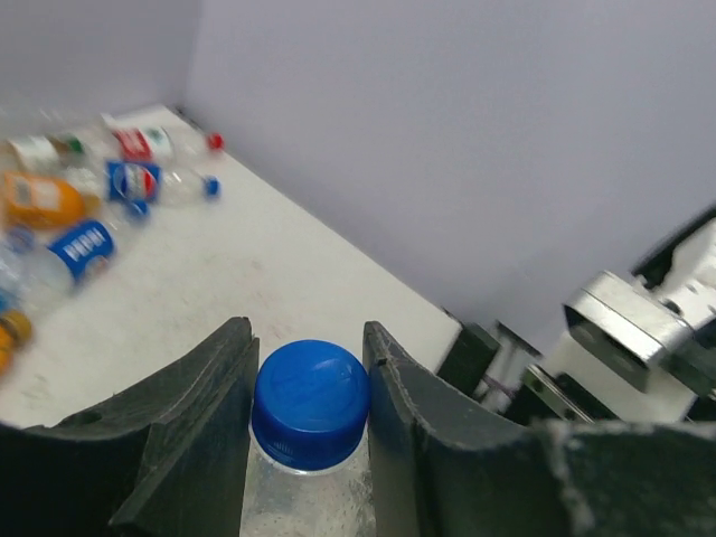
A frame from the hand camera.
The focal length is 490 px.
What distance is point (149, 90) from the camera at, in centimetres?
Point (149, 90) sits about 84.8 cm away.
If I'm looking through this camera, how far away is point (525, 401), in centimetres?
It's about 26.2 cm away.
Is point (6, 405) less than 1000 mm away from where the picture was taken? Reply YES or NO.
YES
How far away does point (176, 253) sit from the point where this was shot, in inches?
Approximately 26.5 in.
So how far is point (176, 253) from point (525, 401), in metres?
I'd say 0.545 m.
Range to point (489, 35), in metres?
0.667 m or so.
